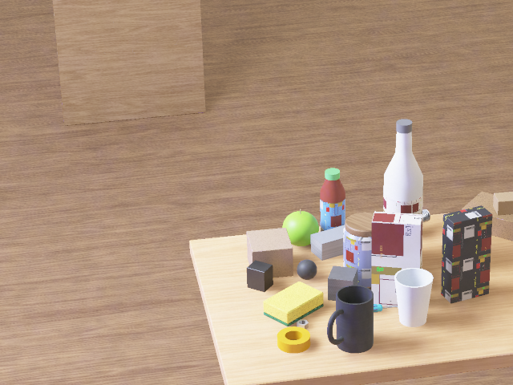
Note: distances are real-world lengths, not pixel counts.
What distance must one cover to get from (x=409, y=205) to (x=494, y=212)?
255 mm

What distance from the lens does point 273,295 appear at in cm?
294.5

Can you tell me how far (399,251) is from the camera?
2898mm

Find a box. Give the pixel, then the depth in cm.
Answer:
(393, 252), 290.1 cm

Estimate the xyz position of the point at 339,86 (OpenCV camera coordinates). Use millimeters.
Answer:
(328, -420, 6183)

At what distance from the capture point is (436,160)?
5.58 m

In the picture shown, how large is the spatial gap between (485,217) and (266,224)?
7.586 ft

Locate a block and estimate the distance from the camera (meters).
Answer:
[260,276], 3.005 meters

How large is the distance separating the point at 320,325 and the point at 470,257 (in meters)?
0.31

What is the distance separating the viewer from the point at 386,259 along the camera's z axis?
9.550ft

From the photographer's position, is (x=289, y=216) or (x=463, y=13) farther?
(x=463, y=13)

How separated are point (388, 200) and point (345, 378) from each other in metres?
0.42

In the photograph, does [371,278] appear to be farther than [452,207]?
No

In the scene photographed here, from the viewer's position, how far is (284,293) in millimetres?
2949

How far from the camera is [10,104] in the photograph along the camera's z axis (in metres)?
6.12

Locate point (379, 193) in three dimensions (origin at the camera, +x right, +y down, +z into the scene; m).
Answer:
(0.421, 0.004, 5.357)

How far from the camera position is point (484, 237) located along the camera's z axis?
2.92m

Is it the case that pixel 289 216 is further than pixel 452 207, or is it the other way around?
pixel 452 207

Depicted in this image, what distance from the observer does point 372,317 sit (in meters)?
2.81
